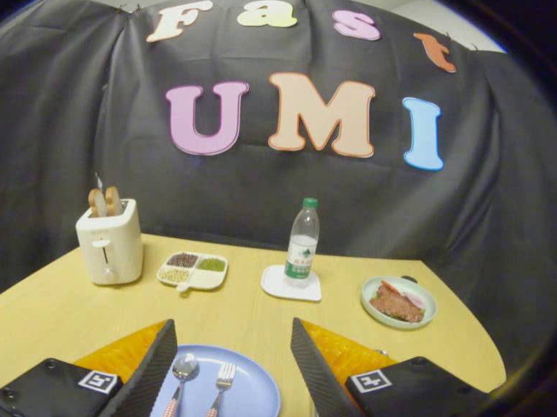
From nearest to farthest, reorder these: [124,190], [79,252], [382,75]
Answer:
[79,252] < [382,75] < [124,190]

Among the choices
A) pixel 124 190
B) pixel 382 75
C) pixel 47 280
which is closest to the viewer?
pixel 47 280

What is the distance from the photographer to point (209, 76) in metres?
0.623

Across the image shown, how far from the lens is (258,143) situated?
27.16 inches

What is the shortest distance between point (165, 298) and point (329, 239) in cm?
54.5

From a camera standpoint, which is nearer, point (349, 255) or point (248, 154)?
point (248, 154)

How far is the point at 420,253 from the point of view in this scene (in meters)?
0.754

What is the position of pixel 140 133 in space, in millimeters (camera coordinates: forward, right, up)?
(673, -454, 313)

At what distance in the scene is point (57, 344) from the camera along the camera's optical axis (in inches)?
7.66

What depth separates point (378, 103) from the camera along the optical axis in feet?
2.082

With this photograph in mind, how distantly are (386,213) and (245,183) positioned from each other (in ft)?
1.560

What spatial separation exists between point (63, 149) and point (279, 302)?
0.920m

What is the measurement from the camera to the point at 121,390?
43 millimetres

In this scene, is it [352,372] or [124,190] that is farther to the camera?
[124,190]

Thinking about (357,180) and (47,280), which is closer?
(47,280)

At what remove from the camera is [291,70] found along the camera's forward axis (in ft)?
2.023

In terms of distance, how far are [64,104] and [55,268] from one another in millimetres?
680

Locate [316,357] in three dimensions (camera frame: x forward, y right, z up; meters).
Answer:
(0.087, 0.021, -0.077)

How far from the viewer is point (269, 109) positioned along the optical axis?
0.658 m

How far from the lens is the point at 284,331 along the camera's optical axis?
0.368m

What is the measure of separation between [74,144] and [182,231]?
1.899ft

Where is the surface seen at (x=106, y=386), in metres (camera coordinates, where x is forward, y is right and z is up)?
(0.040, -0.055, -0.069)
